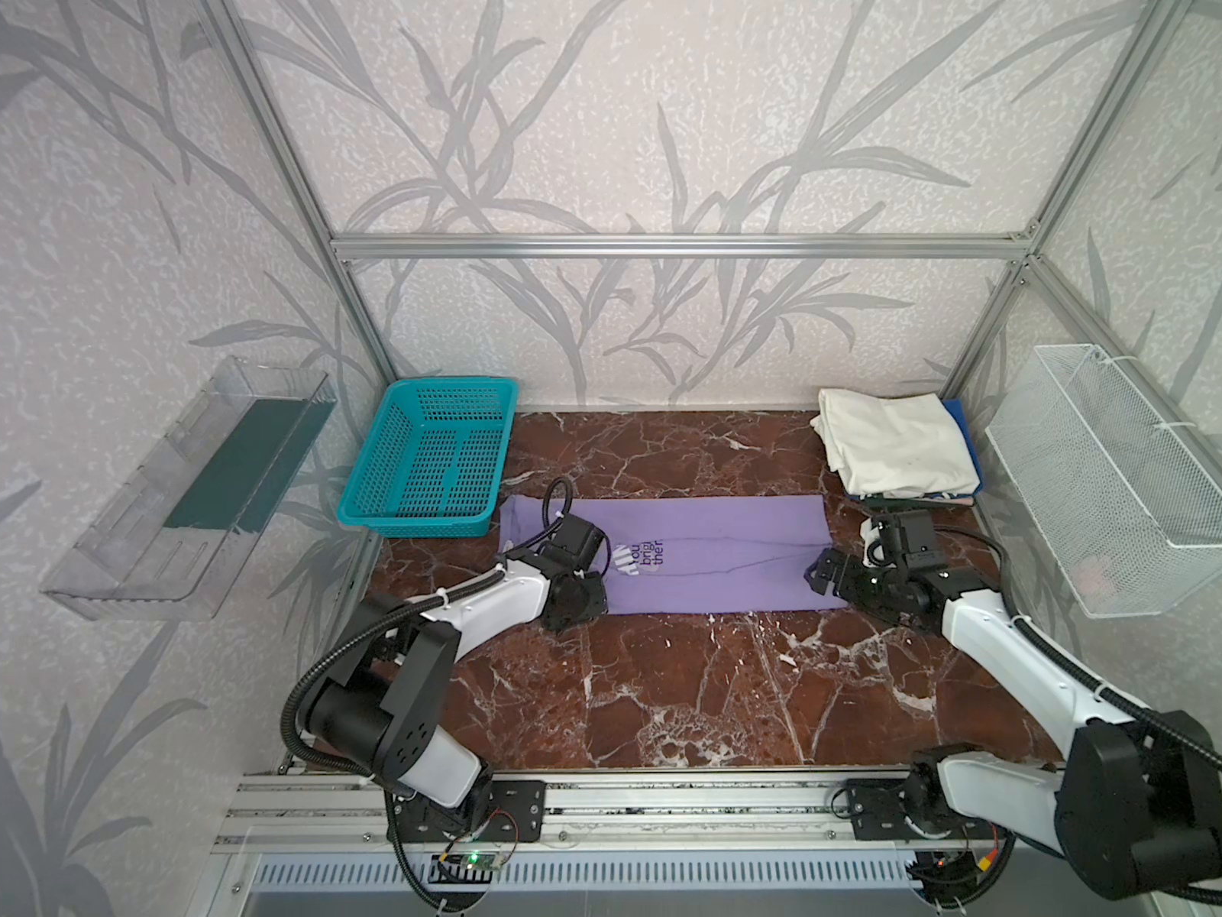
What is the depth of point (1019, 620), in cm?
53.9
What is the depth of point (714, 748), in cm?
80.3
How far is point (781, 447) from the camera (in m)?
1.184
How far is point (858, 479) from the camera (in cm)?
100.9
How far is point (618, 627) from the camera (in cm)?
92.4
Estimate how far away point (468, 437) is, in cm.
119.7
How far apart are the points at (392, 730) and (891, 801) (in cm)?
65.6
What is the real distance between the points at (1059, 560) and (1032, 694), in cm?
36.7
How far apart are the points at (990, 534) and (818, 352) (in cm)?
49.1
